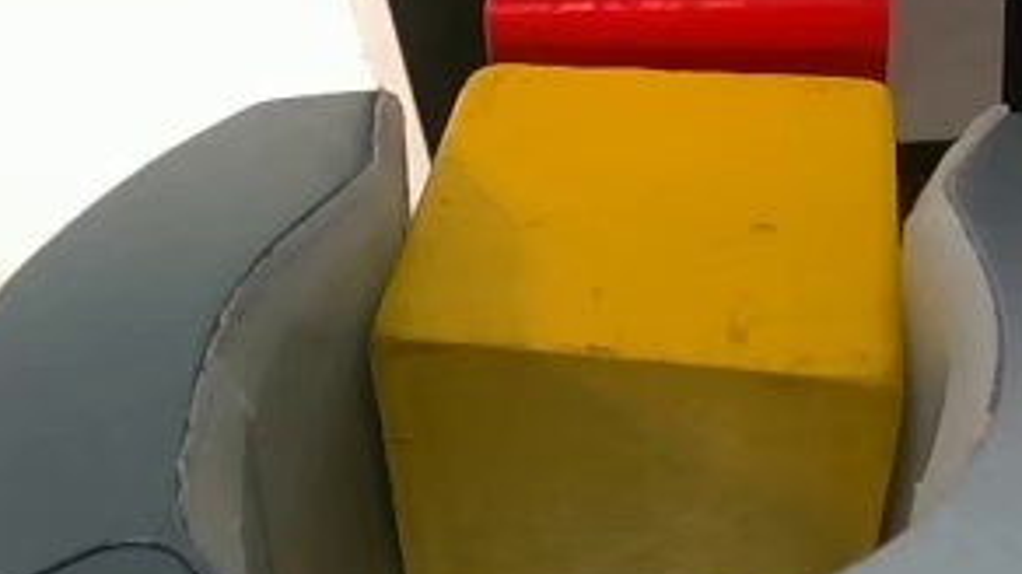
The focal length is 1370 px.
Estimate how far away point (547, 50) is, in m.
0.142
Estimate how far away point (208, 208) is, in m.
0.100
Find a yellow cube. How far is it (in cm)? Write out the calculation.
Pixel: (642, 309)
Opposite edges: (376, 355), (901, 355)
Size in pixels = 901 − 376 = 525 px
Physical size ≈ 3.8 cm
Distance = focal length × physical size / size in pixels = 1370 × 3.8 / 525 = 9.9 cm
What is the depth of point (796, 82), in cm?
11.9
